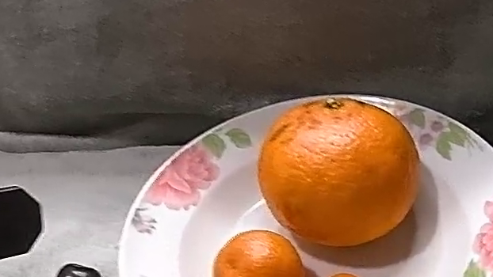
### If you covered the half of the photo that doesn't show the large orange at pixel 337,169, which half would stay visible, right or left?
Right.

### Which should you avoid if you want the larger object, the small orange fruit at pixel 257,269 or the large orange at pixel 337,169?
The small orange fruit.

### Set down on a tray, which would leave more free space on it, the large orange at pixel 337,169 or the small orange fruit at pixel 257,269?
The small orange fruit.

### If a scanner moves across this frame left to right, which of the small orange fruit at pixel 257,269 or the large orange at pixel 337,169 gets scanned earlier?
The small orange fruit.

